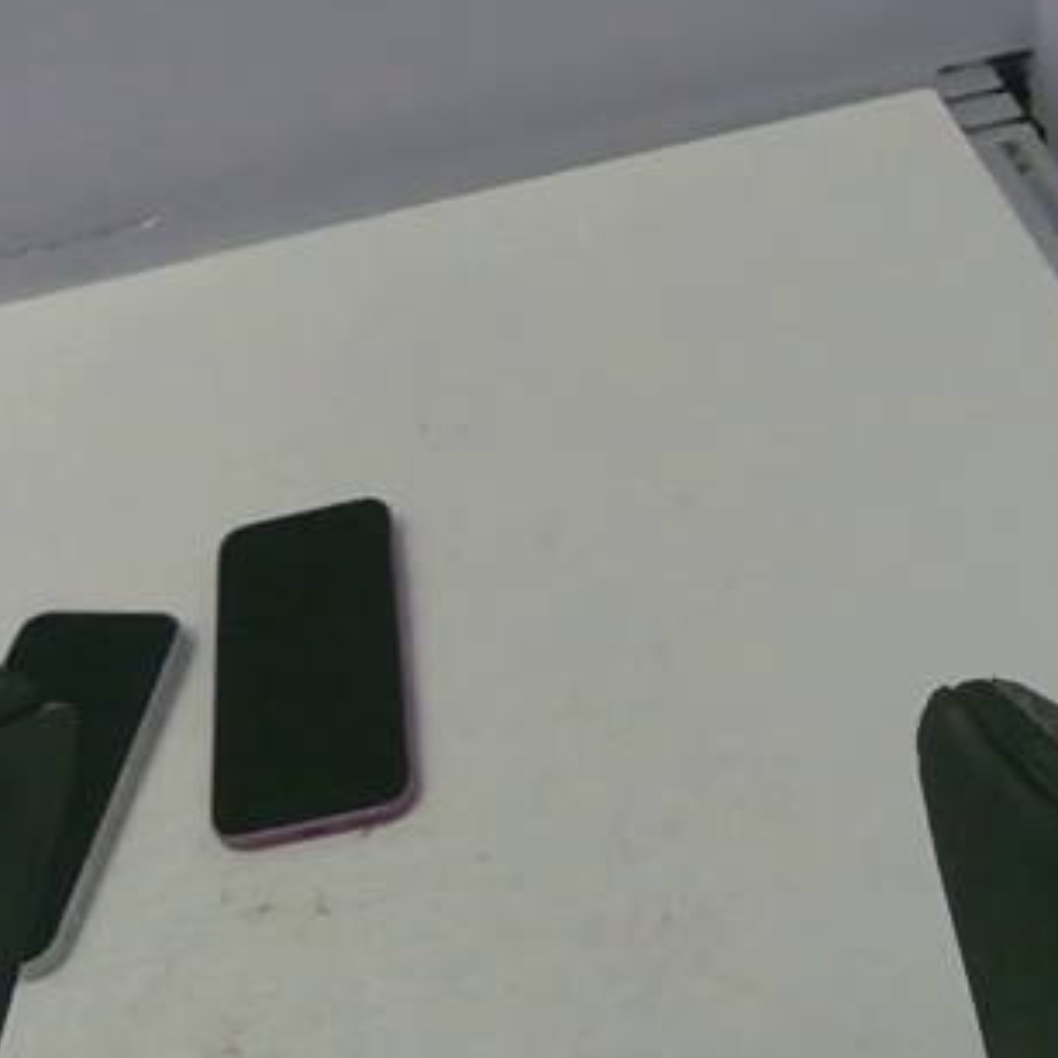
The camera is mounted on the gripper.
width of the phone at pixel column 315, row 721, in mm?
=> 68
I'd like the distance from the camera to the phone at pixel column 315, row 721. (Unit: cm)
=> 52.7
